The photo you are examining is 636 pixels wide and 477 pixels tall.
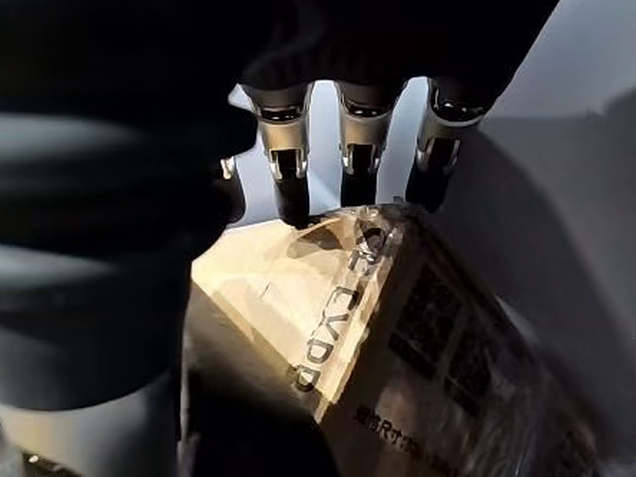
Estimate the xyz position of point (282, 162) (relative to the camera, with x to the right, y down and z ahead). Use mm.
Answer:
(-11, -24, 149)

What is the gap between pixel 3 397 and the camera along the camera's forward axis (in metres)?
0.060

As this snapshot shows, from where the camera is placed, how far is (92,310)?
0.055 m

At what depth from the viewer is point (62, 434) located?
2.51 inches

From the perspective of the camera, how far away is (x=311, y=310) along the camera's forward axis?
135mm

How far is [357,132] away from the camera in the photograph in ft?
0.476

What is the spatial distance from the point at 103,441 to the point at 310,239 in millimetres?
99

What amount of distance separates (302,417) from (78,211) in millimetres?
56

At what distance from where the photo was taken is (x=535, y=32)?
0.081 meters

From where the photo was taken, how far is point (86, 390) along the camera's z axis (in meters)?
0.061

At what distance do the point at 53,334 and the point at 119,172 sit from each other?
22 mm

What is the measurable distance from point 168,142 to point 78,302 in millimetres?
22

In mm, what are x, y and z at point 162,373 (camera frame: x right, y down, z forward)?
(-23, 20, 67)

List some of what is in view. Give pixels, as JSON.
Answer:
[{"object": "brown cardboard", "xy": [330, 315]}]

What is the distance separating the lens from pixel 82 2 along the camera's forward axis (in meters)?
0.045
